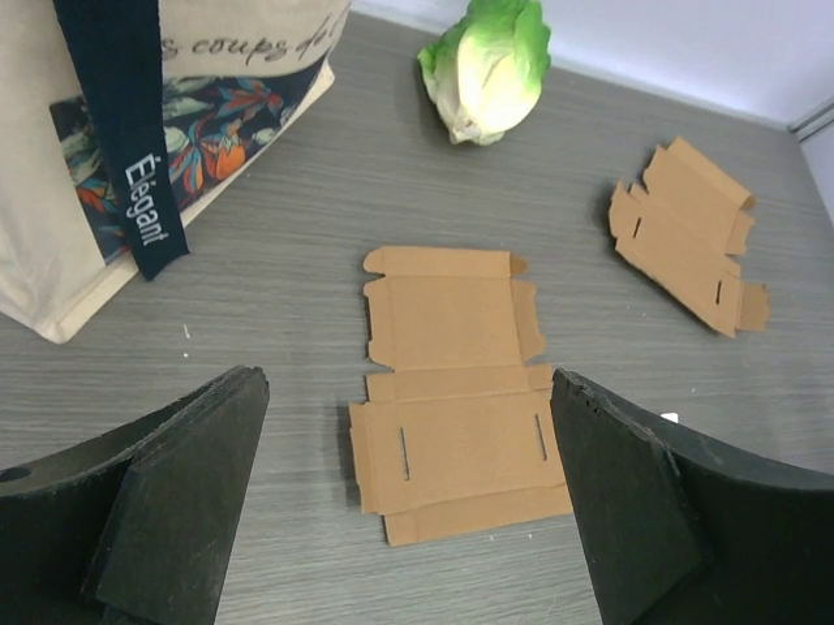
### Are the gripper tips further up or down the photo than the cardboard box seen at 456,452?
up

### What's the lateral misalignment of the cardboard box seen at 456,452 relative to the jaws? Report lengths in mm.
right by 35 mm

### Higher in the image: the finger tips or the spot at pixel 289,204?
the spot at pixel 289,204

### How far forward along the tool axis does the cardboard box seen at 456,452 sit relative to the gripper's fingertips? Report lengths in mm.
about 95 mm

